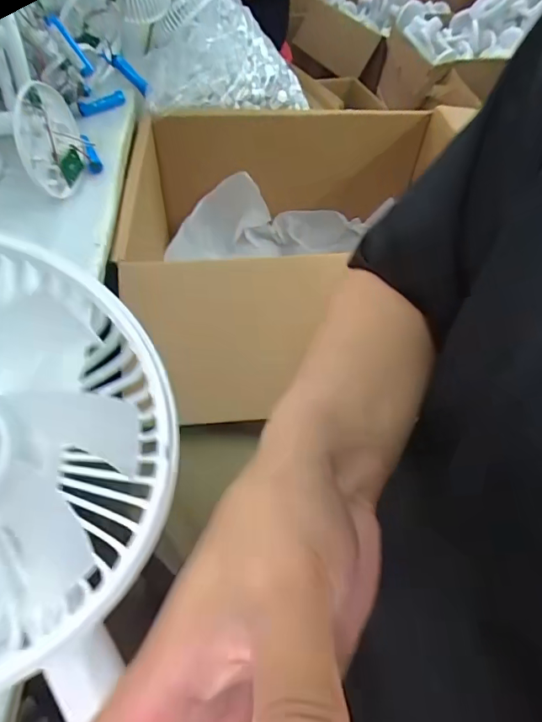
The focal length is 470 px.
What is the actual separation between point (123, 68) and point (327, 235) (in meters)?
0.441

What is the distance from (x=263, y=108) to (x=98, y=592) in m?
0.840

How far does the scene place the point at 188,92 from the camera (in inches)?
29.25

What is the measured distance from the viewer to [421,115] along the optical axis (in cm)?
77.9

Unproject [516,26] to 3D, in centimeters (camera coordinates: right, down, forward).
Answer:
(77.4, -105.6, 149.8)

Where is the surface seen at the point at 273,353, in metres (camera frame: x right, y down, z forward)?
(0.003, -0.008, 0.530)

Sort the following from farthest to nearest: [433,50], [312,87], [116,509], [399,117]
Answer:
[433,50], [312,87], [399,117], [116,509]

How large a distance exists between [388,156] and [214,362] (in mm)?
514

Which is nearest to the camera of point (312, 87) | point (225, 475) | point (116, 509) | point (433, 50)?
point (116, 509)

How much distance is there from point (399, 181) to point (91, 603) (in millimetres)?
872

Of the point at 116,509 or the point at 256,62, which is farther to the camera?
the point at 256,62

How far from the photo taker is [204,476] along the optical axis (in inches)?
17.91

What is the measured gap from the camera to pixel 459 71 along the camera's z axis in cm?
125.8

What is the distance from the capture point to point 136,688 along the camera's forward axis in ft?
0.438

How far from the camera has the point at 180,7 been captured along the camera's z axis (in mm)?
791

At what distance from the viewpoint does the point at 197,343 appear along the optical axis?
1.727ft

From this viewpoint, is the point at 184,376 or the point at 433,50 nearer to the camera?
the point at 184,376

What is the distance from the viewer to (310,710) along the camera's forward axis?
0.106 meters

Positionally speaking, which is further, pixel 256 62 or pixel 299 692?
pixel 256 62

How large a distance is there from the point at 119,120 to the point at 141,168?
14.7 cm

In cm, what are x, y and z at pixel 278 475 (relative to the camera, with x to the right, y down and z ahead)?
(0.3, 3.7, 15.3)

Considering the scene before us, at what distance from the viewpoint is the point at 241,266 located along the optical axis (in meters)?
0.498

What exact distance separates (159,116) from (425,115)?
42.6 cm
